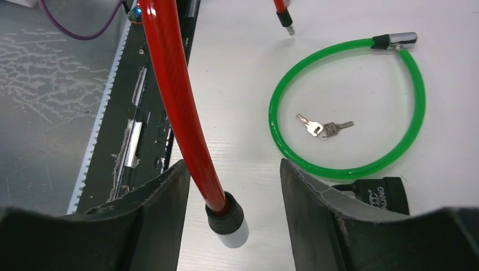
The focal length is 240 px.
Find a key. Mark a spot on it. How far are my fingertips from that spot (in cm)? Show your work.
Where the fingertips would meet: at (235, 163), depth ≈ 15.0 cm
Key: at (313, 126), depth ≈ 33.5 cm
Ahead = object depth - fingertip depth = 33.5 - 15.0 = 18.5 cm
Right of the fingertips ≈ 10.5 cm
Down from the fingertips ≈ -3.0 cm
Straight-line distance = sqrt(ahead^2 + right^2 + down^2) = sqrt(18.5^2 + 10.5^2 + (-3.0)^2) = 21.5 cm
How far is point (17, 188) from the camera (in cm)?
35.5
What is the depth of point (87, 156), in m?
0.360
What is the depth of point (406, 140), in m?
0.293
